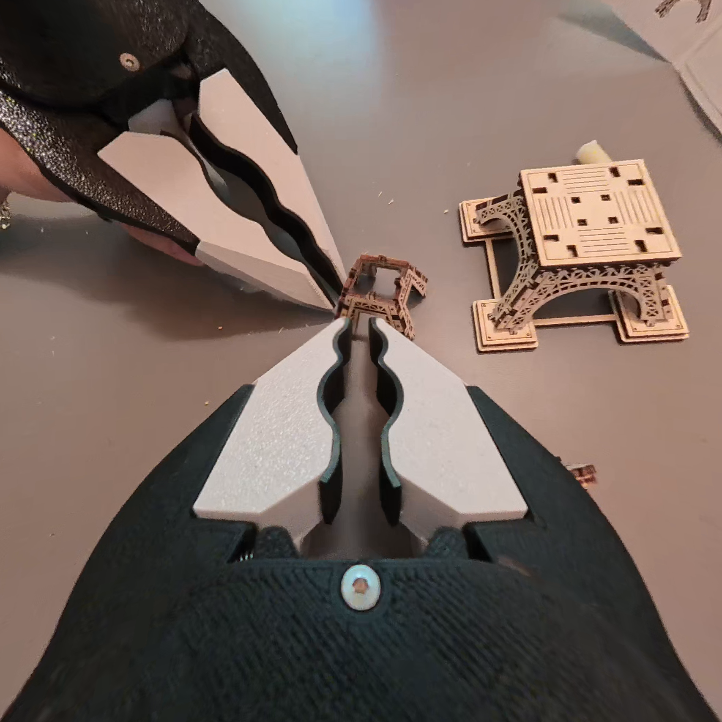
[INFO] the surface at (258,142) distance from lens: 14.0 centimeters
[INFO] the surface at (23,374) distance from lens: 19.1 centimeters
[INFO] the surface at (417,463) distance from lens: 7.3 centimeters
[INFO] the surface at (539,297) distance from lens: 13.8 centimeters
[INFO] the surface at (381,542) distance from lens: 13.8 centimeters
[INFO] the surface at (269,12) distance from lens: 27.1 centimeters
